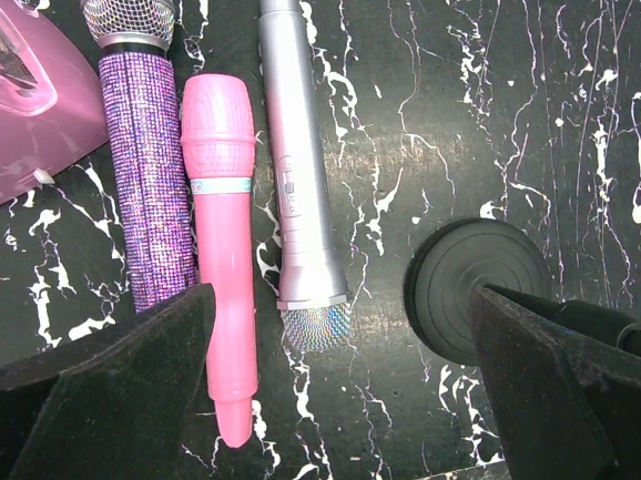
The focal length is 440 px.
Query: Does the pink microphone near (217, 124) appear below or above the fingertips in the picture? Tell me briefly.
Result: The pink microphone near (217, 124) appears above the fingertips in the picture.
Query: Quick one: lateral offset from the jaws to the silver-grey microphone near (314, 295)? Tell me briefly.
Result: It's 0.018 metres to the left.
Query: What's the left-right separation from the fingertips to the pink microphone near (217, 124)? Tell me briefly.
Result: About 0.073 metres to the left, I think.
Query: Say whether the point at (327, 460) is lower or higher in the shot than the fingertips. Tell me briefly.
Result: In the shot, the point at (327, 460) appears lower than the fingertips.
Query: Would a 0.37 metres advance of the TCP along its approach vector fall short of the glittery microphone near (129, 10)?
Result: no
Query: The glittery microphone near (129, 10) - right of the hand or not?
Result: no
